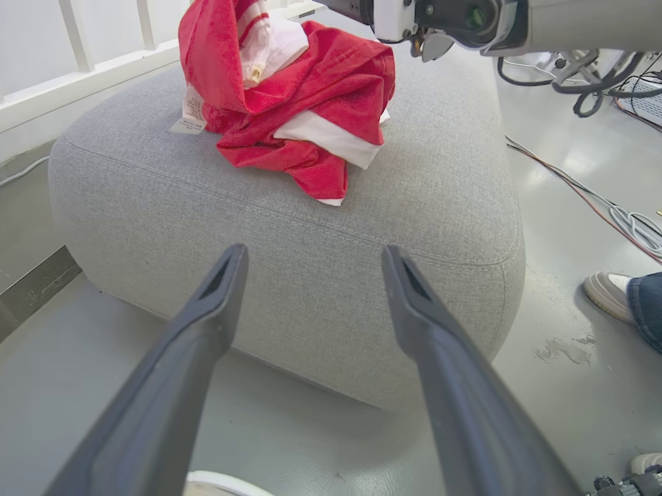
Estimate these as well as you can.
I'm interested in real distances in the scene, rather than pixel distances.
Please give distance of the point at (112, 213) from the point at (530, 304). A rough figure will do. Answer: 75 centimeters
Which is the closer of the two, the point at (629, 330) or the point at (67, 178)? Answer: The point at (67, 178)
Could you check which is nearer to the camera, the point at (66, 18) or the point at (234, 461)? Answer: The point at (234, 461)
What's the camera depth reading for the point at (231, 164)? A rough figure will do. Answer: 31 centimeters
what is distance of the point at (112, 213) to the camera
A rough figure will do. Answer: 33 centimeters
